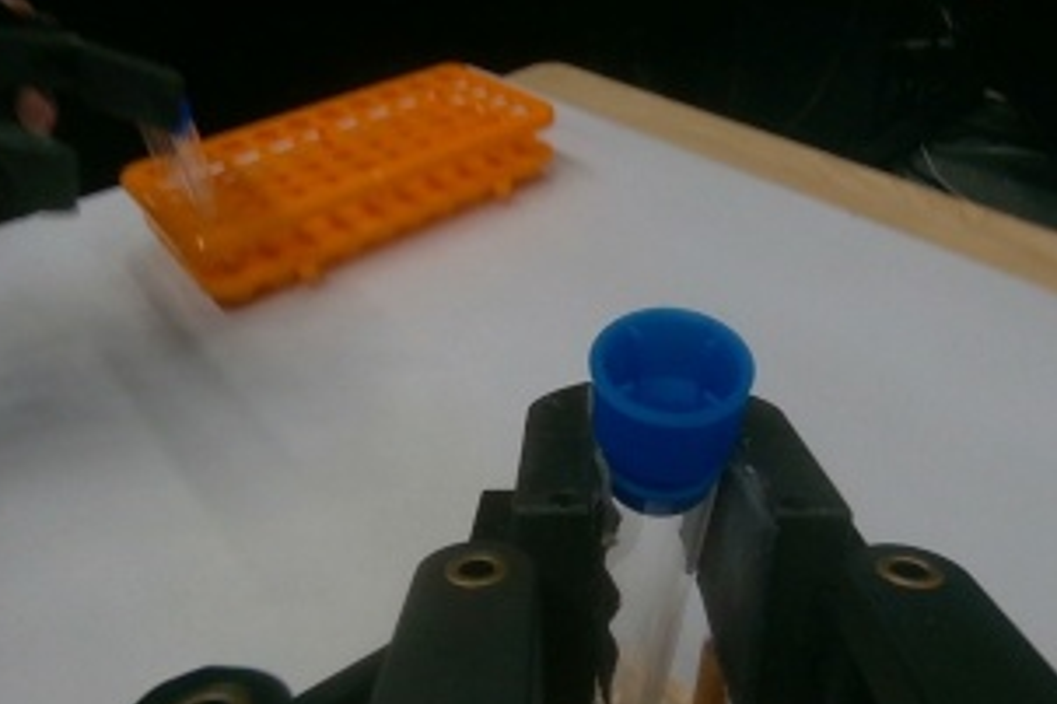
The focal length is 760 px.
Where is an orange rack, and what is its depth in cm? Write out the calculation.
Position in the image: (334, 176)
Edge pixels: (164, 241), (552, 111)
Size in the image = √((552 - 164)² + (241 - 111)²) = 409 px
Actual size ≈ 24.0 cm
Distance = focal length × actual size / size in the image = 760 × 24.0 / 409 = 44.6 cm
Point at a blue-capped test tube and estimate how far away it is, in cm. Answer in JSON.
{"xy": [670, 359], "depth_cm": 8.1}
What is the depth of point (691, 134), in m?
0.59
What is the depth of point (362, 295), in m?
0.42
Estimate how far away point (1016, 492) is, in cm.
29.8
